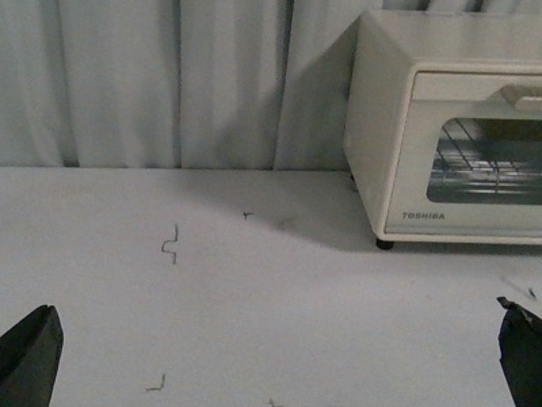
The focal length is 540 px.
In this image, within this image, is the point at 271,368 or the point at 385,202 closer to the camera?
the point at 271,368

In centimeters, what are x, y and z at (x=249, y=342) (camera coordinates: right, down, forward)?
(-1.8, 11.3, 44.3)

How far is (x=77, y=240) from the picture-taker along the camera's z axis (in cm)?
53.7

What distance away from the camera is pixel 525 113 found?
0.471 metres

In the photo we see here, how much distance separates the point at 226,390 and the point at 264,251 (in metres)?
0.173

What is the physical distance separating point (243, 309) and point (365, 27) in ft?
1.029

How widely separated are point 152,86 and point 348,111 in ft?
0.736

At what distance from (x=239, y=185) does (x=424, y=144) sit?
0.245 m

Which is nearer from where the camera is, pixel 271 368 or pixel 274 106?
pixel 271 368

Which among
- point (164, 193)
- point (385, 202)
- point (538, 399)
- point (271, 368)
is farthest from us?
point (164, 193)

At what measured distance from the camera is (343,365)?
0.429m

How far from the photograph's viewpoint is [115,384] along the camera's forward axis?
39.4 cm

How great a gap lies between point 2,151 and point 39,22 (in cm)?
16.8

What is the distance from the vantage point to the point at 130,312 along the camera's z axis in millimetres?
461

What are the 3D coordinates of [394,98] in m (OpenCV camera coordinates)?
(0.108, -0.092, 0.485)

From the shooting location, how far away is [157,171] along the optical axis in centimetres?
66.9

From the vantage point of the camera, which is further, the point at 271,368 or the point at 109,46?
the point at 109,46

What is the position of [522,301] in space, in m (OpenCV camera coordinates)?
(0.225, 0.089, 0.510)

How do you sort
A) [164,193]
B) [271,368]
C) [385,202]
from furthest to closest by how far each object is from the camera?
[164,193]
[385,202]
[271,368]

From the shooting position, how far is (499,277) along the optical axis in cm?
53.7

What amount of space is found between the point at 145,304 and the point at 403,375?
221 mm

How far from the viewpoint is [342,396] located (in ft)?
1.323

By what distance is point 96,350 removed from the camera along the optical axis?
42.2 cm
